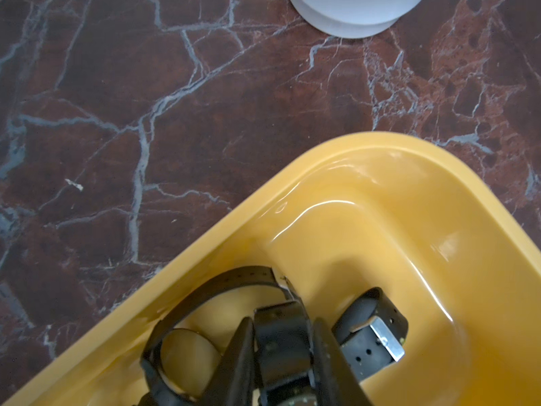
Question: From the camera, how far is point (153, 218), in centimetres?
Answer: roughly 14.5 cm

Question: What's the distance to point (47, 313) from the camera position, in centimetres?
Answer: roughly 14.3 cm

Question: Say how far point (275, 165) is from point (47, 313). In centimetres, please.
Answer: roughly 15.7 cm

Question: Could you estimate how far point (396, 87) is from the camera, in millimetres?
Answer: roughly 145 mm

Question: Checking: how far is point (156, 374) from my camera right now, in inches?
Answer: roughly 4.0 in

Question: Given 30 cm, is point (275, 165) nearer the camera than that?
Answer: yes

